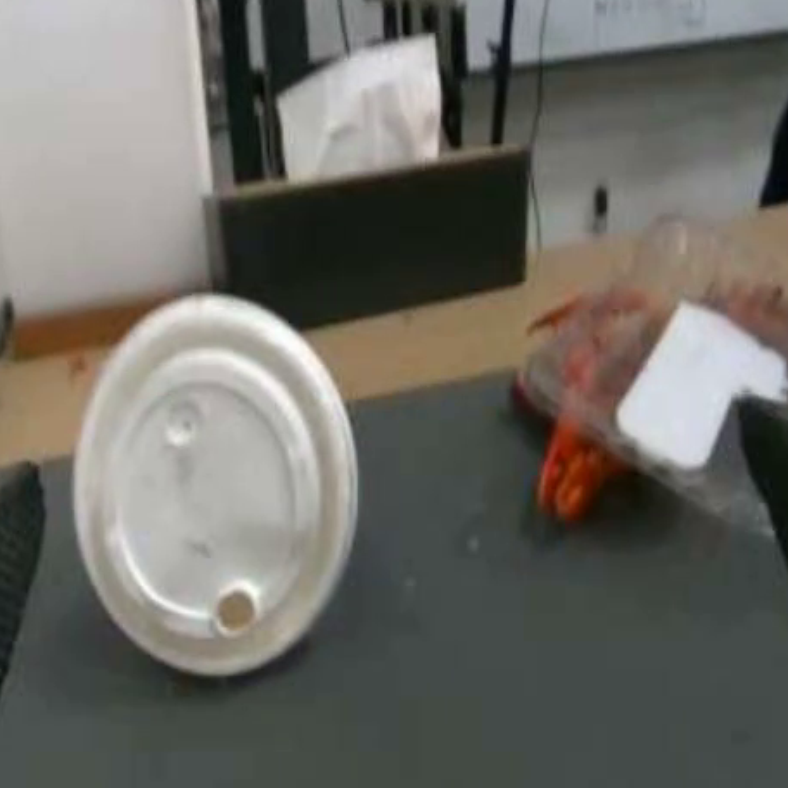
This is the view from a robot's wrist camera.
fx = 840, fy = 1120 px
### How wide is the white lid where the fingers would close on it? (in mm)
82

